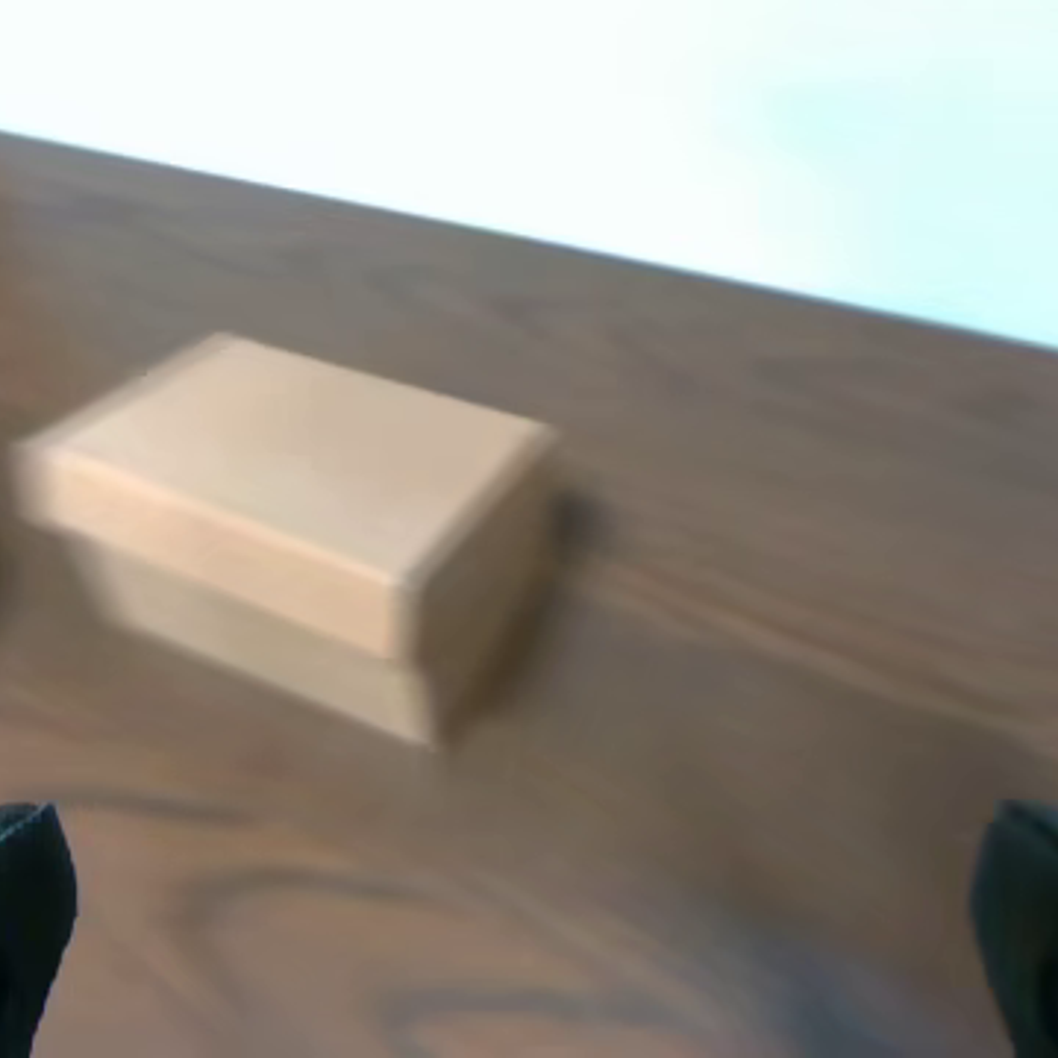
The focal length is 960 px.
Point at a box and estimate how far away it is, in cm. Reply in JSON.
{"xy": [298, 504], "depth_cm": 40.3}
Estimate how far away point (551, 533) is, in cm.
55.1
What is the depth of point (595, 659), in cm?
48.5
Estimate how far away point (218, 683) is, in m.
0.481
